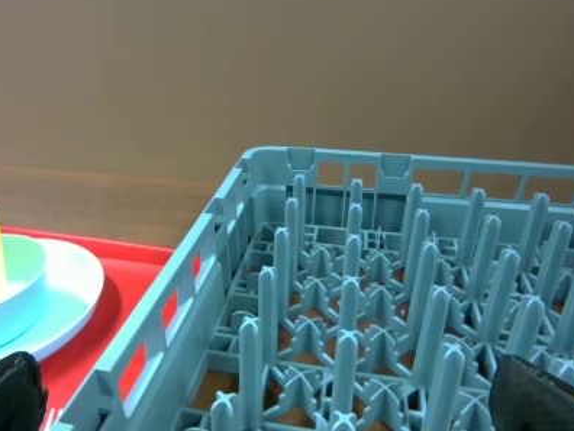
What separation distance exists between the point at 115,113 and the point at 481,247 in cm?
49.7

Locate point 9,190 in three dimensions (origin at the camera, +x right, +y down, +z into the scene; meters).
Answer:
(-0.379, -0.034, 0.621)

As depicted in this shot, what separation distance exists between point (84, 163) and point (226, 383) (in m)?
0.48

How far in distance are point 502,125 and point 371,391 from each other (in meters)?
0.40

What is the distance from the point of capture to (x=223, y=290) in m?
0.39

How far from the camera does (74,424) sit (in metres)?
0.19

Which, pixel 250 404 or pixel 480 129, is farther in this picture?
pixel 480 129

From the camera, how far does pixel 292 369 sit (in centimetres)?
31.7

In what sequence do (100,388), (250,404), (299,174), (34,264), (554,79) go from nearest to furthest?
(100,388) → (250,404) → (34,264) → (299,174) → (554,79)

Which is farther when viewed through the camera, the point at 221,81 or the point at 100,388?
the point at 221,81

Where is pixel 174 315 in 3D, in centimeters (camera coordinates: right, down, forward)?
(-7.1, 6.3, 29.5)

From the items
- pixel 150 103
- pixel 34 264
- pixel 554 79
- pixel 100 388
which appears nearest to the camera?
pixel 100 388

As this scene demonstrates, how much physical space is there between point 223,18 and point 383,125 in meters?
0.23

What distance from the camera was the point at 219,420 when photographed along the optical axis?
0.20 metres

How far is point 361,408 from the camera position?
30.6cm

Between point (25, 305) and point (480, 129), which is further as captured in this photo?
point (480, 129)

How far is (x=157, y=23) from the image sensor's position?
57.6cm

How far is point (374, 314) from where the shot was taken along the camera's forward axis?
379mm

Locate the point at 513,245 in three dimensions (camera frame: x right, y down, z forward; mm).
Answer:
(221, 29, 468)

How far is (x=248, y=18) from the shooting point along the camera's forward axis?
55.6 centimetres

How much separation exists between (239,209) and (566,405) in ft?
1.21

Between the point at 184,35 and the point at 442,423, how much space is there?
509 mm

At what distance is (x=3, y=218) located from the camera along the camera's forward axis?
547 mm
